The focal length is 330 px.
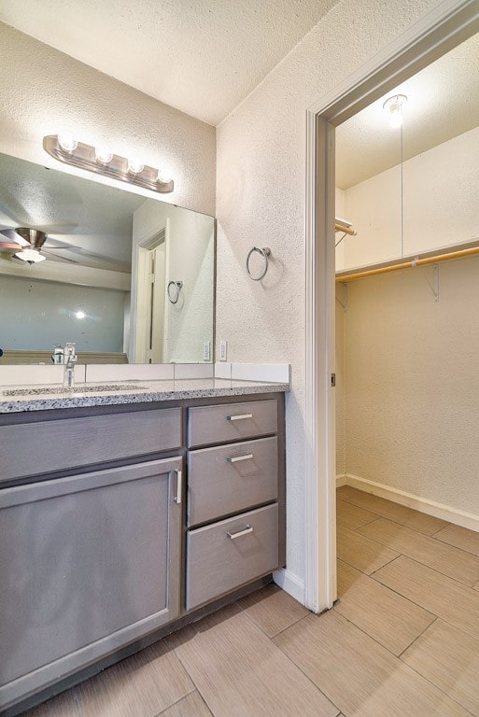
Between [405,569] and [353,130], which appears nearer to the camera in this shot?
[405,569]

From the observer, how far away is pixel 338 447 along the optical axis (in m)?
2.74

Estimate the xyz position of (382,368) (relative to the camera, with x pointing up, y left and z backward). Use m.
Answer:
(-0.08, -1.10, -2.52)

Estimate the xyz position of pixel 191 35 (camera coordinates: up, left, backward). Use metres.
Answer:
(1.44, 0.21, -1.46)

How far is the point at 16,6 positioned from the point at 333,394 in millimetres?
2062

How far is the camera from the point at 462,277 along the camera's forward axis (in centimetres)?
210

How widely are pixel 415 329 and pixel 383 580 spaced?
1.60 metres

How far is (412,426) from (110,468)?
82.9 inches

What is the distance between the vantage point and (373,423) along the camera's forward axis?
2.57m

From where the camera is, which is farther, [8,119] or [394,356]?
[394,356]

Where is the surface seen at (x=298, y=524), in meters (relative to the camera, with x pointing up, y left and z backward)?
(-0.72, -0.26, -1.43)

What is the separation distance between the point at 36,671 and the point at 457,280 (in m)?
2.69

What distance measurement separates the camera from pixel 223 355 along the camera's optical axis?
76.1 inches

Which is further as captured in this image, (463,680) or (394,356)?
(394,356)

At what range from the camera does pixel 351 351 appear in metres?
2.74

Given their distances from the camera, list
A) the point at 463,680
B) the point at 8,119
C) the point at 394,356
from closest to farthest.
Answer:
the point at 463,680
the point at 8,119
the point at 394,356

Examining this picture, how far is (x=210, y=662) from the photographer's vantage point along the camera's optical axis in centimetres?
109

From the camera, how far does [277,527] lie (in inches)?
56.9

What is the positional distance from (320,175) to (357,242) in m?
1.42

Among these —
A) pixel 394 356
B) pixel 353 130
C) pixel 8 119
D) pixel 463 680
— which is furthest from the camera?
pixel 394 356

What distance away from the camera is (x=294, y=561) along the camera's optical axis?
143 centimetres

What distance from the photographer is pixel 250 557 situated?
1.35 meters

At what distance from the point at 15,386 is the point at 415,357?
2.40 m
